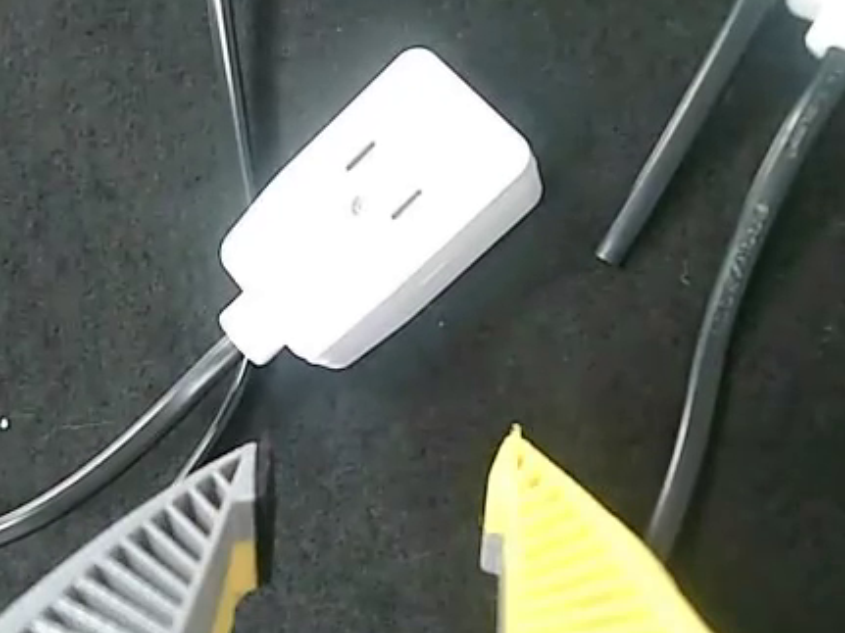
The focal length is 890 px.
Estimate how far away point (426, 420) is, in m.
0.152
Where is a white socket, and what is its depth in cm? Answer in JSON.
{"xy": [381, 206], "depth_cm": 14.2}
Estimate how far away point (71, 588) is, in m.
0.096
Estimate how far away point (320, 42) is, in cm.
17.5
